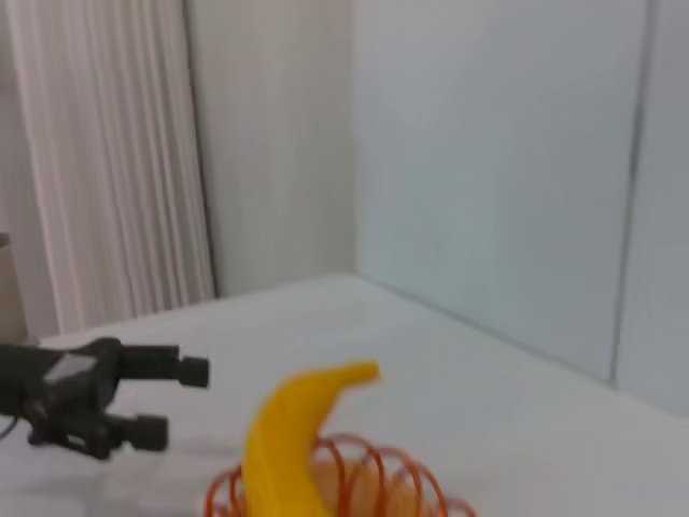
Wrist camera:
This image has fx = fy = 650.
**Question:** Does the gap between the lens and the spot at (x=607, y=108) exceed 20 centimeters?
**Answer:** Yes.

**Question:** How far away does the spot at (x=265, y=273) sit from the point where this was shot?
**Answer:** Around 154.0 centimeters.

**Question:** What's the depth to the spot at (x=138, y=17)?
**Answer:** Around 163.3 centimeters.

